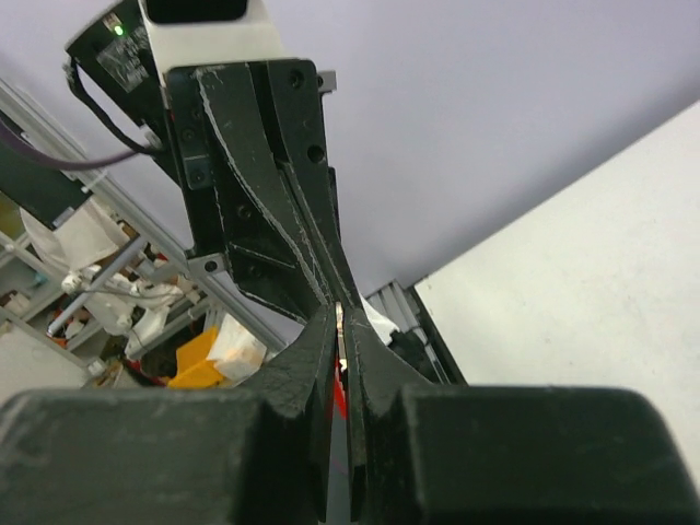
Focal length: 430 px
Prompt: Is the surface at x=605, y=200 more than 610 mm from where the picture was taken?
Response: Yes

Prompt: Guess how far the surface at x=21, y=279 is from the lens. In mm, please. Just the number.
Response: 2581

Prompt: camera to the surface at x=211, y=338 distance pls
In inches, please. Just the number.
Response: 43.4

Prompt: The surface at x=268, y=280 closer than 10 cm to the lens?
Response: No

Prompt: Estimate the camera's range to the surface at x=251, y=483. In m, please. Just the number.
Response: 0.039

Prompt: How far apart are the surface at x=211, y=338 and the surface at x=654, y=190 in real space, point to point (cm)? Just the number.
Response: 100.3

